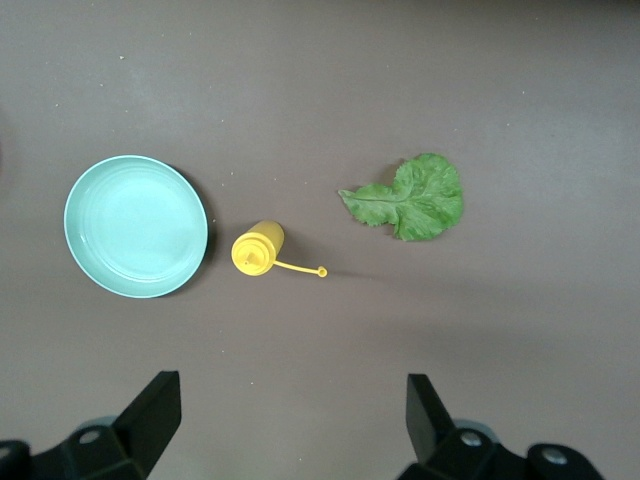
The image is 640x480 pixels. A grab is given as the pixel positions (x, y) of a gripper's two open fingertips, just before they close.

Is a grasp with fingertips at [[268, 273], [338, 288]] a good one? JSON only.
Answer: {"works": false, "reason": "finger_hits_object"}

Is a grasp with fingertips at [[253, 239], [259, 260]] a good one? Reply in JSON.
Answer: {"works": false, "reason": "too_narrow"}

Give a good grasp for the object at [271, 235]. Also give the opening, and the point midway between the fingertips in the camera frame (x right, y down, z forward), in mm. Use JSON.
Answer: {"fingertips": [[262, 221], [268, 277]], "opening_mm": 65, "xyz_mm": [-63, 9, 434]}

